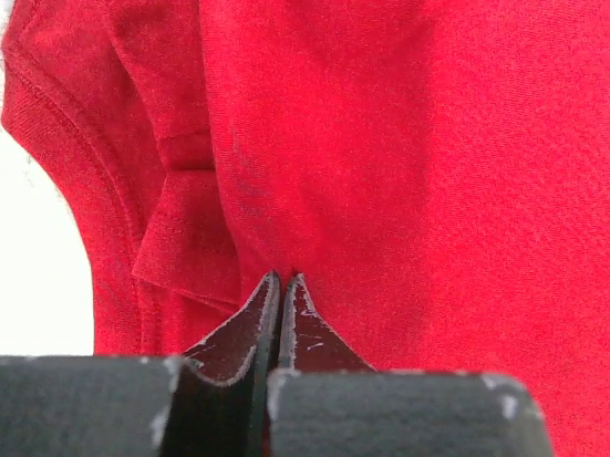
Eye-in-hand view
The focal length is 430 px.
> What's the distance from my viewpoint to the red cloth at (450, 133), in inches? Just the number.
5.6
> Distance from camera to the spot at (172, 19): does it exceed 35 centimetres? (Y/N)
N
